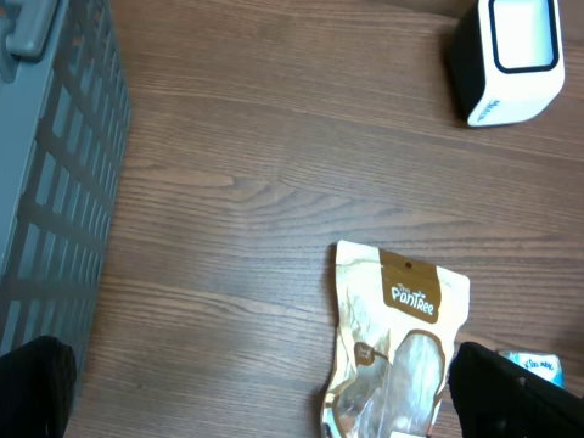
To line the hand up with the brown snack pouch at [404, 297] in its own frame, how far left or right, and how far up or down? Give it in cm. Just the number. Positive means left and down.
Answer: (-13.7, 15.7)
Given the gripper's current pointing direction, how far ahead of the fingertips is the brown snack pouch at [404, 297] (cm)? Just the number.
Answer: 23.1
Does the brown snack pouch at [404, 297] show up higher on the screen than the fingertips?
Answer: yes
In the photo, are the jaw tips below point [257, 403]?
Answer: no
